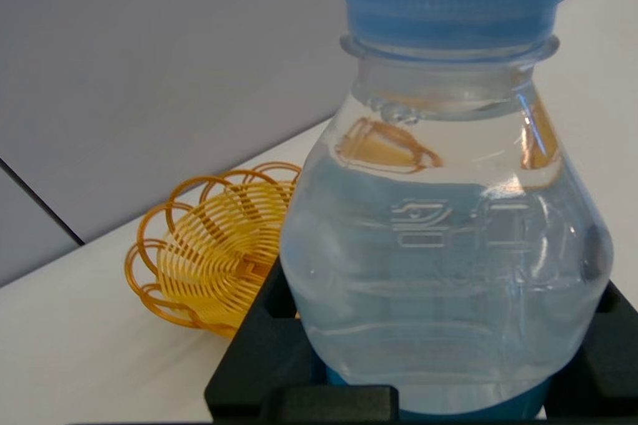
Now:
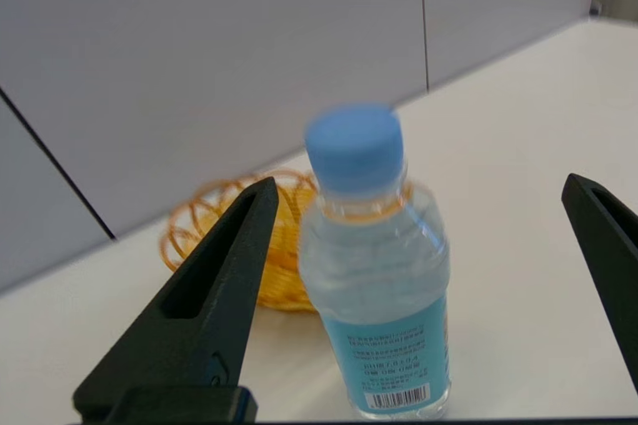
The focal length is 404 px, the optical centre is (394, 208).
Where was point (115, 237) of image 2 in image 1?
[84, 243]
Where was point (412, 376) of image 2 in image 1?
out of view
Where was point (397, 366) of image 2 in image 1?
out of view
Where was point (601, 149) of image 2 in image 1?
out of view
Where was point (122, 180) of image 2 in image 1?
[85, 177]
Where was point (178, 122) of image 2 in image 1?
[149, 106]
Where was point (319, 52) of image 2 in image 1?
[313, 17]
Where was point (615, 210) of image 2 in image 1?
on the gripper
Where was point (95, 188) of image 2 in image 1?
[53, 189]
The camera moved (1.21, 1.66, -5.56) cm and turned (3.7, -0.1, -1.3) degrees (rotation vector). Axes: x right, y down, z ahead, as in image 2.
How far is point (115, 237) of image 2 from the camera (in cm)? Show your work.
Same point in image 1: (84, 243)
Lens distortion: small
With the camera's turn undone = (84, 243) rotated by (-3.7, 0.1, 1.3) degrees = (82, 262)
Parallax in x = 82 − 115 = -33 px
Pixels from centre = 82 − 394 = -312 px
Depth = (focal length × move right − pixels from centre × move ahead) ÷ parallax = (404 × 1.21 − (-312) × (-5.56)) ÷ (-33) = (488.84 − 1734.72) ÷ (-33) = -1245.88 ÷ (-33) = 37.8 cm
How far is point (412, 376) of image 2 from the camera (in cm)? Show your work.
Same point in image 1: out of view, so can't triangulate
Depth by eye ≈ 18.3 cm
